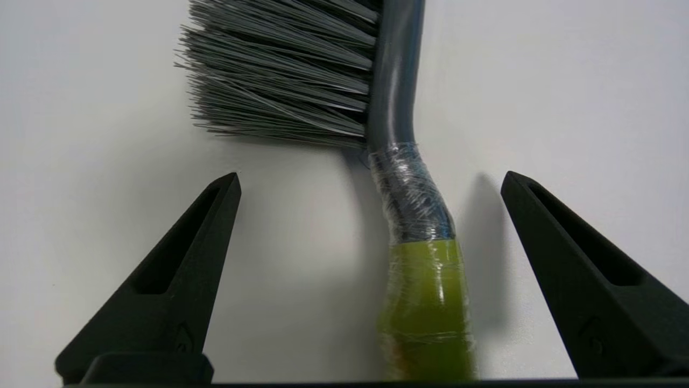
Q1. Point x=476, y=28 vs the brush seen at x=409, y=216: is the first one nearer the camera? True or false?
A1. false

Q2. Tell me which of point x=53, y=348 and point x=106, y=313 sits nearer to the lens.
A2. point x=106, y=313

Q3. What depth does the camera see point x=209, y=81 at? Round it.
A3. 11 cm

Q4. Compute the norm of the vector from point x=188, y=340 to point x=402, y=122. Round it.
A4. 8 cm

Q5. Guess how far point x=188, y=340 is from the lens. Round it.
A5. 8 cm

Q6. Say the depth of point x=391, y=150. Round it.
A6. 11 cm

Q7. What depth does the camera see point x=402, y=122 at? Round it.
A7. 11 cm

